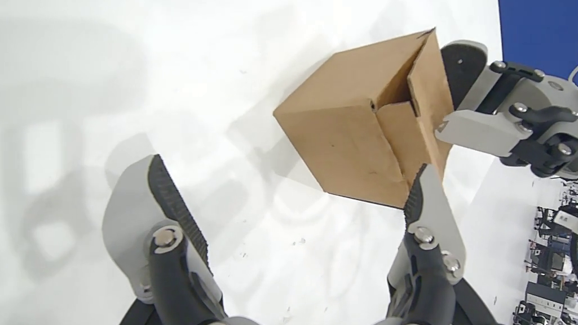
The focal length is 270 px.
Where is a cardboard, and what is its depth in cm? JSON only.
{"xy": [362, 121], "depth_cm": 14.4}
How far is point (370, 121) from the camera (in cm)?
14.1
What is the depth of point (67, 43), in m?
0.107
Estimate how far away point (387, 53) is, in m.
0.167
